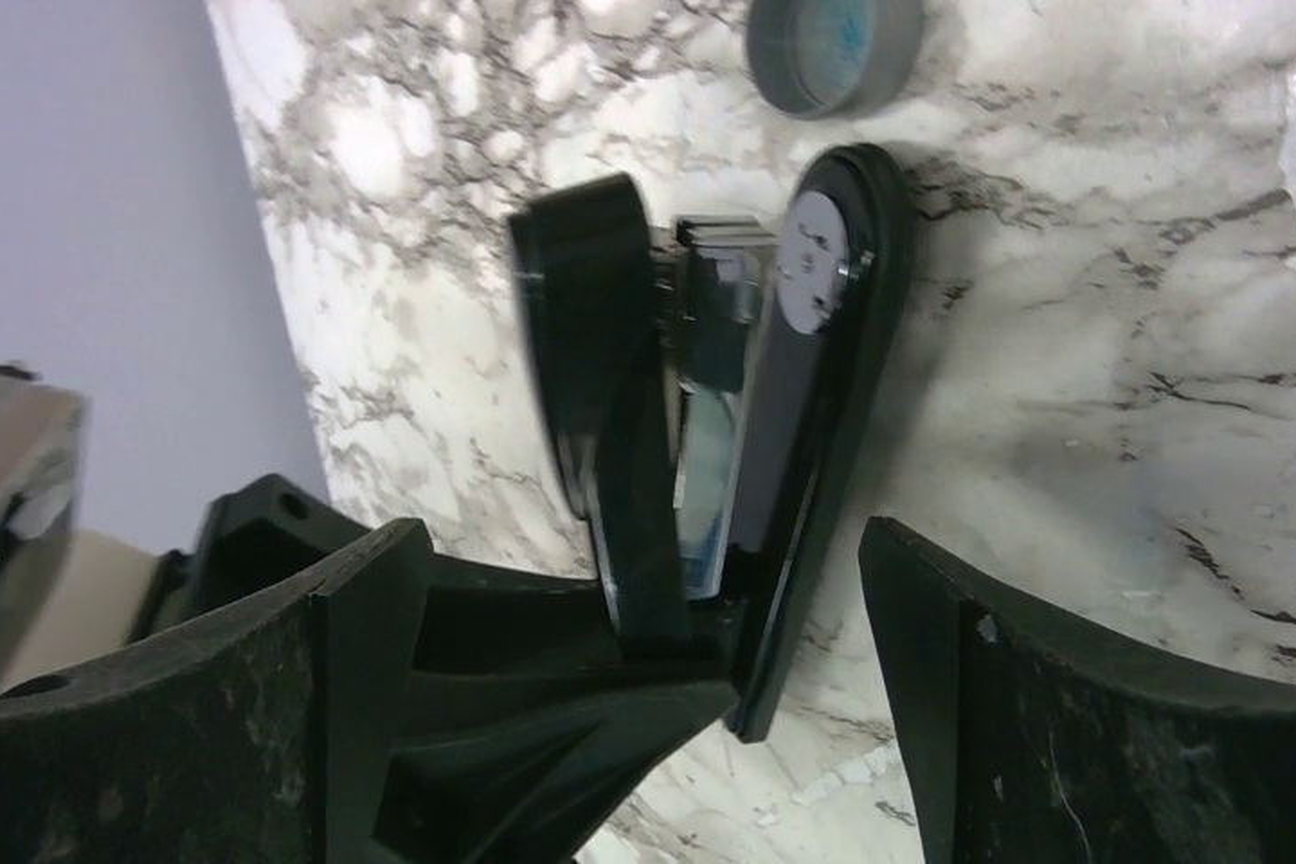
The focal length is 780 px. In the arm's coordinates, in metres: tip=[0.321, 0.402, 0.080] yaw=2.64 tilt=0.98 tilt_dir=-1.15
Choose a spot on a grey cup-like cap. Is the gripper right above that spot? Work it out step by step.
Grey cup-like cap: at (832, 49)
Going straight down, the gripper lands at: (782, 484)
Error right in the picture ~ -0.002 m
Error up in the picture ~ 0.087 m
Picture right, in the arm's axes = (cos(yaw), sin(yaw)) = (cos(2.64), sin(2.64)) = (-0.877, 0.481)
Picture up, in the arm's axes = (-sin(yaw), cos(yaw)) = (-0.481, -0.877)
Move = error right * picture right + error up * picture up = -0.002 * (-0.877, 0.481) + 0.087 * (-0.481, -0.877) = (-0.040, -0.077) m
Target = tip + move = (0.321, 0.402) + (-0.040, -0.077) = (0.281, 0.325) m
Distance to move = sqrt((-0.040)**2 + (-0.077)**2) = 0.087 m
Lined up (within 0.02 m)? 0.087 >= 0.02, so no
